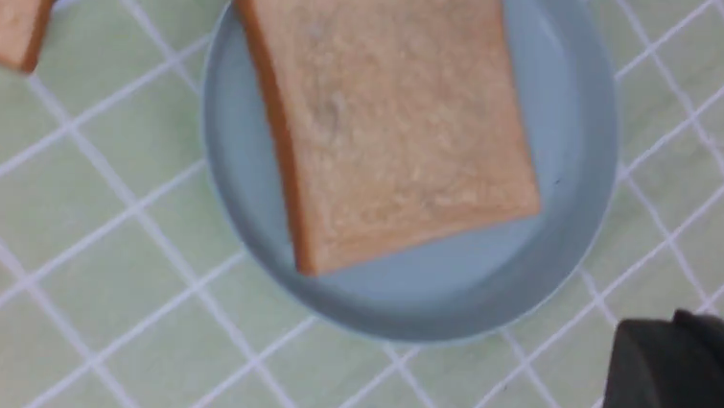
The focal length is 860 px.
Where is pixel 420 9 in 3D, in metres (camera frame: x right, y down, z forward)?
(0.024, -0.079, 0.347)

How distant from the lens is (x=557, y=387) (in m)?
0.402

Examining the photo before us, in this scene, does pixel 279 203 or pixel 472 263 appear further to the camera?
pixel 472 263

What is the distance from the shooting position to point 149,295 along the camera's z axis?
33.8 centimetres

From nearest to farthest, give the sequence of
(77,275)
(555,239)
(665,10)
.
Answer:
(77,275) → (555,239) → (665,10)

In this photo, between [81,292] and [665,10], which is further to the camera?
[665,10]

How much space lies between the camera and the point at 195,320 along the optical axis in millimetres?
344

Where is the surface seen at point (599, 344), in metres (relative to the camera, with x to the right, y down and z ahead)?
(0.110, 0.065, 0.409)

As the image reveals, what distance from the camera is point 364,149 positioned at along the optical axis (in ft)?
1.098

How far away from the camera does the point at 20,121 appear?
12.60 inches

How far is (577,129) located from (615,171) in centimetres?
2.6

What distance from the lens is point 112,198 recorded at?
332 mm

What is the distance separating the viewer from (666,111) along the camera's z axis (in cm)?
42.1

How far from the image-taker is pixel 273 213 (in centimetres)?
35.1

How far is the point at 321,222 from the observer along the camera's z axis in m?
0.333

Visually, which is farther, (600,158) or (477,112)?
(600,158)

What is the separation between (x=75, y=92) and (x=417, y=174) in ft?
0.450

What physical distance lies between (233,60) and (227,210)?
6.1 cm

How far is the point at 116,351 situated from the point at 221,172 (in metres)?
0.080

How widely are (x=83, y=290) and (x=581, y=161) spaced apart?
22.2 centimetres

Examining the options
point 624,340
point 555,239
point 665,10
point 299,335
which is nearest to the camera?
point 624,340

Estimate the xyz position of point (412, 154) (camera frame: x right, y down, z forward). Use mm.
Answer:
(20, -20, 346)

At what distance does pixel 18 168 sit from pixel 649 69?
287 millimetres
